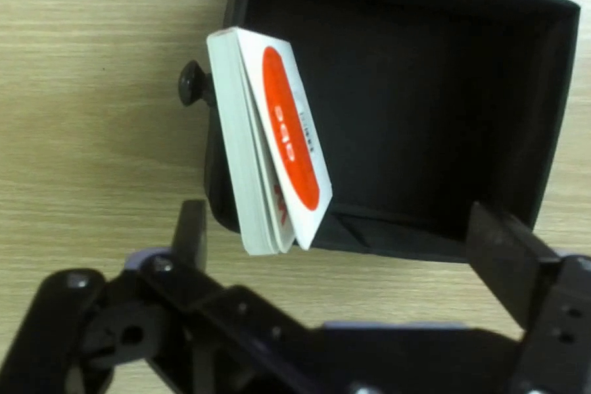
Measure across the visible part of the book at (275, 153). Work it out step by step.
True size ≈ 8.8 cm
Edge pixels: (253, 32), (292, 245)
Size in pixels = sqrt((292 - 253)^2 + (245 - 32)^2) = 217 px
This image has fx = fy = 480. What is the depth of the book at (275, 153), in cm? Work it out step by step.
Distance = focal length * true size / size in pixels = 480 * 8.8 / 217 = 19.5 cm
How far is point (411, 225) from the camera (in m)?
0.303
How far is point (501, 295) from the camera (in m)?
0.140
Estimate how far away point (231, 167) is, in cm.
18.4
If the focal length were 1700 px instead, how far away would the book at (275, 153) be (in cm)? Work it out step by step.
Distance = focal length * true size / size in pixels = 1700 * 8.8 / 217 = 68.9 cm
